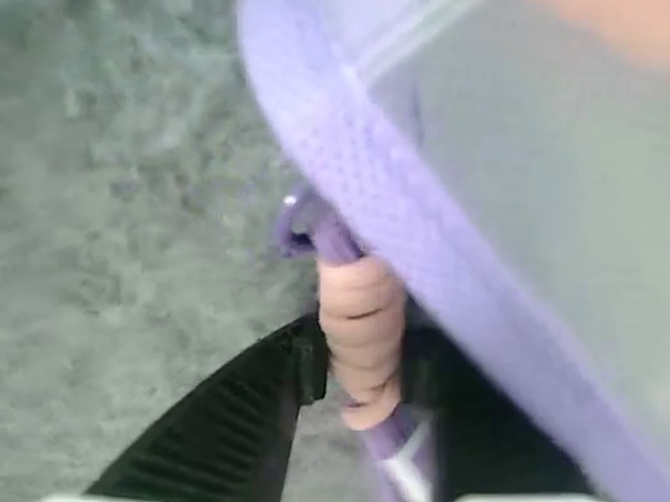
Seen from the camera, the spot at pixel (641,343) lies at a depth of 11 cm.
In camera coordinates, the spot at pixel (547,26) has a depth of 8 cm.
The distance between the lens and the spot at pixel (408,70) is 9 cm.
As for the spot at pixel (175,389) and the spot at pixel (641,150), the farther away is the spot at pixel (175,389).
